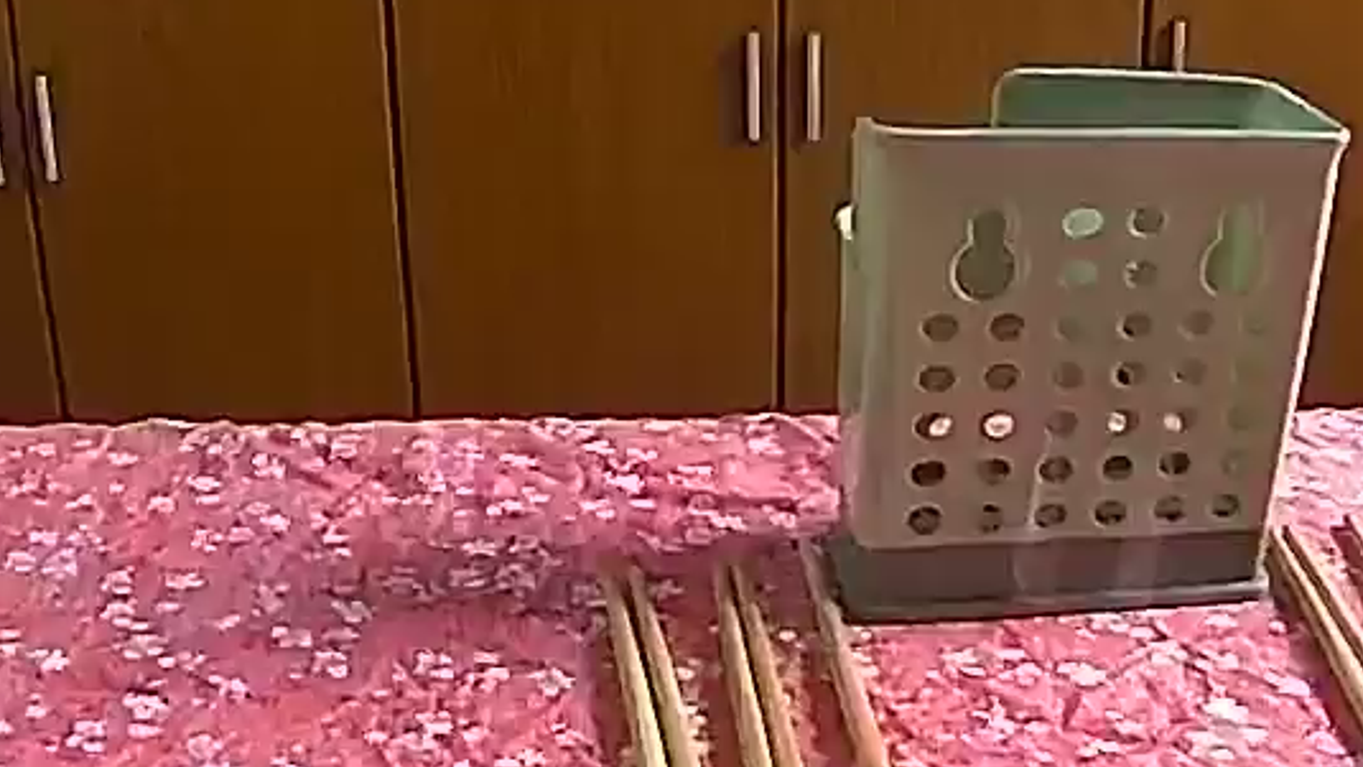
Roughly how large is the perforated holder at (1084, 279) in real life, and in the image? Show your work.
Actual size ~ 15.5 cm
Opposite edges: (1083, 607), (1095, 72)
Size in the image = sqrt((1095 - 1083)**2 + (607 - 72)**2) = 535 px
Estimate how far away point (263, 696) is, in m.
0.404
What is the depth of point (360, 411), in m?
1.619
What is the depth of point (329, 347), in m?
1.588
